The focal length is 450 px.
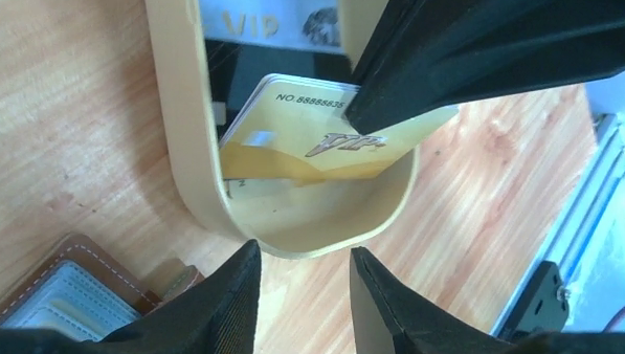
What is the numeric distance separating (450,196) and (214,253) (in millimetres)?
173

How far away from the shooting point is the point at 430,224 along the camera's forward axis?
285 millimetres

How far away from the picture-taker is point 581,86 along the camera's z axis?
16.76 inches

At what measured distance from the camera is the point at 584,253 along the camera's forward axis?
1.471 ft

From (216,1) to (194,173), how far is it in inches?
2.80

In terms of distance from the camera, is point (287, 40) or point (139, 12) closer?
point (139, 12)

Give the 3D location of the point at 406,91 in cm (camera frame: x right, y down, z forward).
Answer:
(2.7, -2.5, 13.3)

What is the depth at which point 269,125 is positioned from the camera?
0.143m

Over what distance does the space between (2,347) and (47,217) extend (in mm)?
134

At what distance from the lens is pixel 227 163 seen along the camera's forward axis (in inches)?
6.21

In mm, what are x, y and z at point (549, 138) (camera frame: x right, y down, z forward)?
(202, -33, 389)

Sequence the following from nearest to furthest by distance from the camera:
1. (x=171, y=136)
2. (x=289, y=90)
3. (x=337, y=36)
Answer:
(x=289, y=90), (x=171, y=136), (x=337, y=36)

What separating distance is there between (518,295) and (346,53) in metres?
0.265

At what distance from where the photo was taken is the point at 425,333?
7.5cm

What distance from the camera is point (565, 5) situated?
11.2 cm

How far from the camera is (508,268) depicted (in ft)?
1.155

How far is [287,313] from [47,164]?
123mm

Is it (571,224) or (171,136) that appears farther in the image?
(571,224)

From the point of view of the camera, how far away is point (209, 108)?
138 millimetres

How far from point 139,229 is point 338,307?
115 mm

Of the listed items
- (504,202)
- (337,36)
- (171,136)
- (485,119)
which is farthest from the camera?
(504,202)

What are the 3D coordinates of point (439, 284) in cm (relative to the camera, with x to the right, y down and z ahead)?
(8.3, 7.1, 29.5)

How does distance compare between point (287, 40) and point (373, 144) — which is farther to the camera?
point (287, 40)
